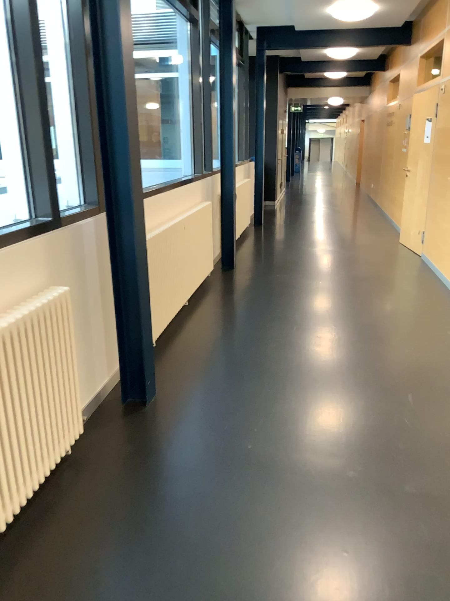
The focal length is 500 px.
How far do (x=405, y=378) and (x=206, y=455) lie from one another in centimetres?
146

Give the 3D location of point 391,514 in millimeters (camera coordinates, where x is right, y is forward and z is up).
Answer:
(681, 2021, -894)

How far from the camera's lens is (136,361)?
281cm

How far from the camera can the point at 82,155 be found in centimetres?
277

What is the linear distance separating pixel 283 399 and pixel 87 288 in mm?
1291

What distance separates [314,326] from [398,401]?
1.23 meters

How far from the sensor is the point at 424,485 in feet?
7.16

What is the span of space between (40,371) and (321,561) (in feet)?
4.25

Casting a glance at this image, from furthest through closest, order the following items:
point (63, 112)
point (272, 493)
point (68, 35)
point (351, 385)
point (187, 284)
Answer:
point (187, 284) > point (351, 385) > point (68, 35) > point (63, 112) > point (272, 493)

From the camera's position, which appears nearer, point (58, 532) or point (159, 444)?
point (58, 532)

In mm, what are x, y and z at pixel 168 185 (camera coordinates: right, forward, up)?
(-464, 4168, 908)

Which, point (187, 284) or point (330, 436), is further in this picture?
point (187, 284)

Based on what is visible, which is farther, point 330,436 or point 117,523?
point 330,436

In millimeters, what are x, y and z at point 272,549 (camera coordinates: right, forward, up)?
(178, 1849, -949)

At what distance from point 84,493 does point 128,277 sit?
110cm

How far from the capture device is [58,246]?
238 centimetres

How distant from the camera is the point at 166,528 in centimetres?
195

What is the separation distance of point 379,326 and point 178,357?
1659 millimetres

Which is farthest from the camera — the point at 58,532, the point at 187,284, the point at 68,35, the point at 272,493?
the point at 187,284

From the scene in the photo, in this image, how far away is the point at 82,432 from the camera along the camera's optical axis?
2.56m

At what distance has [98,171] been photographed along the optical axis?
283 centimetres

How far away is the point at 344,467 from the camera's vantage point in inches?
91.0

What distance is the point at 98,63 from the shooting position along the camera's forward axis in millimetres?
2559
